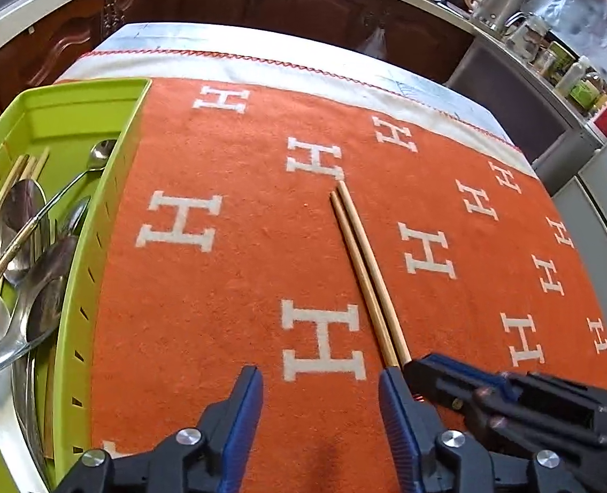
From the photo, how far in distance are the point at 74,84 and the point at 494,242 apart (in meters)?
0.38

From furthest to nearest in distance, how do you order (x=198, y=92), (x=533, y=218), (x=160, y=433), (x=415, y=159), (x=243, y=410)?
(x=533, y=218), (x=415, y=159), (x=198, y=92), (x=160, y=433), (x=243, y=410)

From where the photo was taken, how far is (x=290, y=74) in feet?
1.13

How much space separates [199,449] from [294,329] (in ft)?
0.35

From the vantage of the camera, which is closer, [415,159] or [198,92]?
[198,92]

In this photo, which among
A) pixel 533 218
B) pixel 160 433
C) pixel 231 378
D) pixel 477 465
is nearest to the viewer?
pixel 477 465

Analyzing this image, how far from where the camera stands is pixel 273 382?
15.2 centimetres

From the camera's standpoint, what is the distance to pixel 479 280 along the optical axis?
0.780 ft

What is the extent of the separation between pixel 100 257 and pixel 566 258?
0.47m

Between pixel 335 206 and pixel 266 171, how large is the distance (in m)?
0.06

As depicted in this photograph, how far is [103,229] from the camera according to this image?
0.500 ft

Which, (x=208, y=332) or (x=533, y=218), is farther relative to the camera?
(x=533, y=218)

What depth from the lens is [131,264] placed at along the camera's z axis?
16.7 cm

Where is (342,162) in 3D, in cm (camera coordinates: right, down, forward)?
(3.1, -7.1, 26.8)

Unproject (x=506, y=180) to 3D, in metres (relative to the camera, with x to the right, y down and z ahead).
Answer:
(0.262, -0.095, 0.366)

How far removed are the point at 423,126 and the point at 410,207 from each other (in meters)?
0.16

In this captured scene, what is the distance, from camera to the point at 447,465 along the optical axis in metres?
0.06

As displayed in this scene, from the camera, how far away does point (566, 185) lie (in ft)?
2.11

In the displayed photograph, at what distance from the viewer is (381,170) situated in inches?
10.94

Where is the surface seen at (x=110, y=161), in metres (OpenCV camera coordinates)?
(-0.099, -0.047, 0.146)

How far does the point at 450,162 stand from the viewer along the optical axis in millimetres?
331

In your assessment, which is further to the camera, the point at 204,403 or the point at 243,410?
the point at 204,403

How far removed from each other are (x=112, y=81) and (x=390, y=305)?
252 mm
